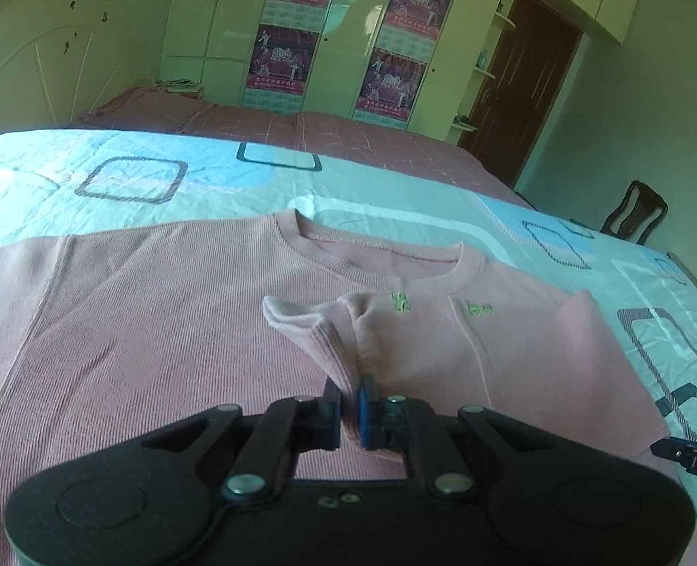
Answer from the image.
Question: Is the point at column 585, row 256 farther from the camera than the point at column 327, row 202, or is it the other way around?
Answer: the point at column 585, row 256

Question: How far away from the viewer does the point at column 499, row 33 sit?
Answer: about 220.9 cm

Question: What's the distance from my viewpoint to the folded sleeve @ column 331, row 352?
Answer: about 13.9 cm

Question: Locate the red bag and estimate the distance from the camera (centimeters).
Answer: not in view

